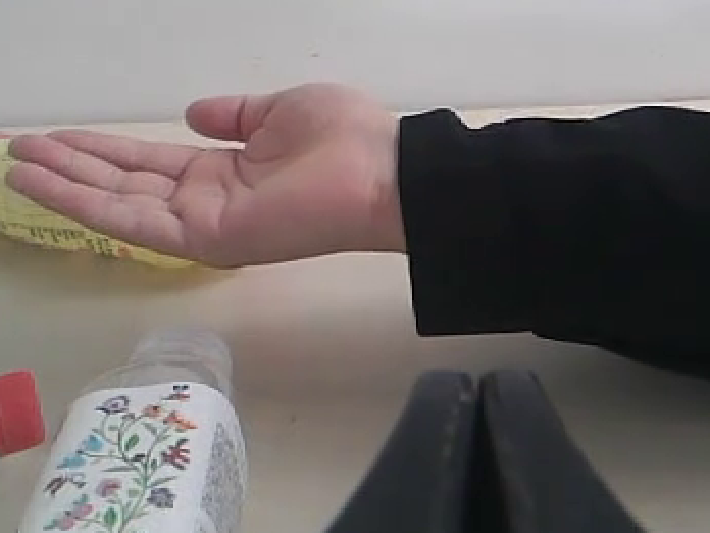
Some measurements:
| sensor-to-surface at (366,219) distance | 14.6 inches |
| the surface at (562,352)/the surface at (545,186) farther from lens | The surface at (562,352) |
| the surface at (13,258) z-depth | 22.9 inches |
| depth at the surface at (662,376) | 17.2 inches |
